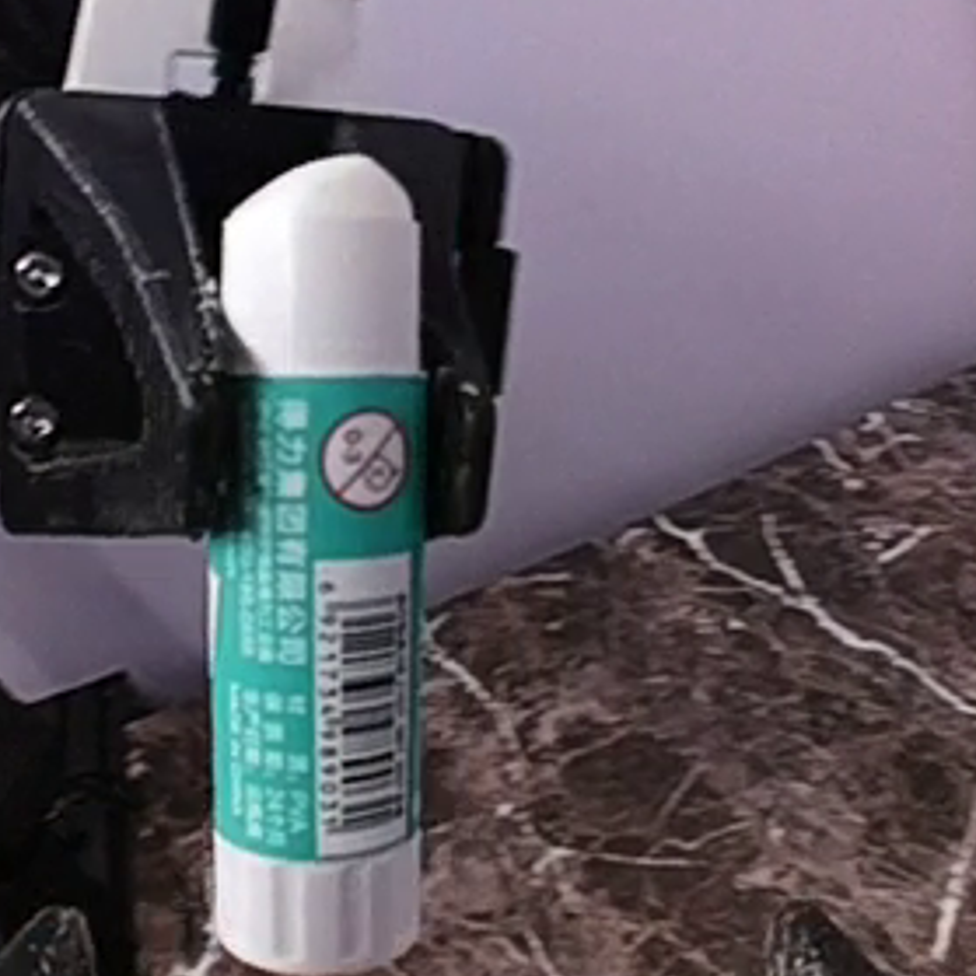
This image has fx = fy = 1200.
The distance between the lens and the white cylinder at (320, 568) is 116 millimetres.
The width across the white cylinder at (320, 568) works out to 21 millimetres.
